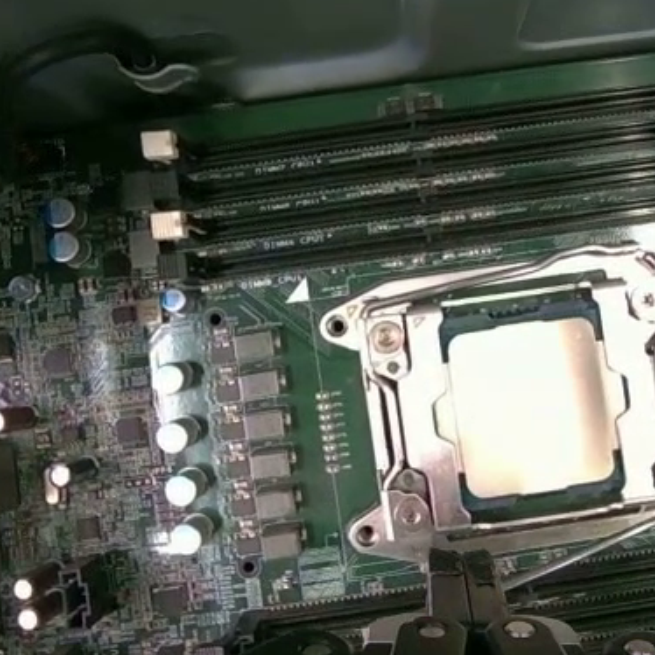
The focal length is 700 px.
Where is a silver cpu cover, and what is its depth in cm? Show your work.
Pixel: (526, 382)
Endpoints: (501, 267), (545, 546)
Span in the image = √((545 − 501)² + (546 − 267)²) = 282 px
Actual span ≈ 7.5 cm
Depth = focal length × actual span / span in the image = 700 × 7.5 / 282 = 18.6 cm
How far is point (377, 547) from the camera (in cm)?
18.2
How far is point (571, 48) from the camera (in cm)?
18.6
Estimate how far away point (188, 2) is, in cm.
14.1
